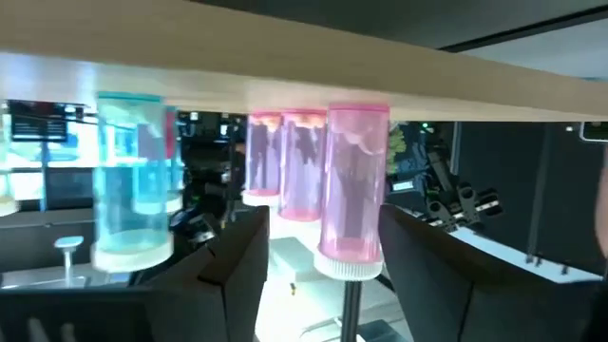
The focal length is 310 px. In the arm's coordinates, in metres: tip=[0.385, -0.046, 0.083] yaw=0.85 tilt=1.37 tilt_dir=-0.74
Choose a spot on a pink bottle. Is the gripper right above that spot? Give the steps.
Pink bottle: at (353, 180)
Where the gripper would land: (332, 222)
Gap right in the image ≈ 0.006 m
Gap up in the image ≈ -0.004 m
Image right, in the arm's axes = (cos(yaw), sin(yaw)) = (cos(0.85), sin(0.85)) = (0.660, 0.751)
Image up, in the arm's axes = (-sin(yaw), cos(yaw)) = (-0.751, 0.660)
Move = gap right * image right + gap up * image up = 0.006 * (0.660, 0.751) + (-0.004) * (-0.751, 0.660) = (0.007, 0.002) m
Target = tip + move = (0.385, -0.046) + (0.007, 0.002) = (0.392, -0.044) m
Distance to move = sqrt(0.007^2 + 0.002^2) = 0.007 m
Lined up (within 0.02 m)? 0.007 < 0.02, so yes
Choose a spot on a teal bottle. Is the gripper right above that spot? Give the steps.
Teal bottle: at (133, 176)
Where the gripper would land: (332, 222)
Gap right in the image ≈ -0.071 m
Gap up in the image ≈ 0.000 m
Image right, in the arm's axes = (cos(yaw), sin(yaw)) = (cos(0.85), sin(0.85)) = (0.660, 0.751)
Image up, in the arm's axes = (-sin(yaw), cos(yaw)) = (-0.751, 0.660)
Move = gap right * image right + gap up * image up = -0.071 * (0.660, 0.751) + 0.000 * (-0.751, 0.660) = (-0.047, -0.053) m
Target = tip + move = (0.385, -0.046) + (-0.047, -0.053) = (0.338, -0.099) m
Distance to move = sqrt((-0.047)^2 + (-0.053)^2) = 0.071 m
Lined up (within 0.02 m)? 0.071 >= 0.02, so no
